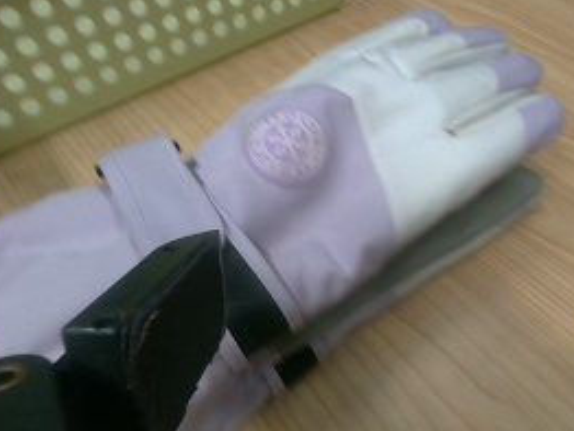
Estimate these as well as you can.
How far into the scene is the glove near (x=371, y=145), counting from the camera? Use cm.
17.8 cm
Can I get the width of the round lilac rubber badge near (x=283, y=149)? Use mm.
27 mm
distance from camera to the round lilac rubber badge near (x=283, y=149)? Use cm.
16.4 cm
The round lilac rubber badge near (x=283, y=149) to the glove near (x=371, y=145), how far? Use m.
0.034 m
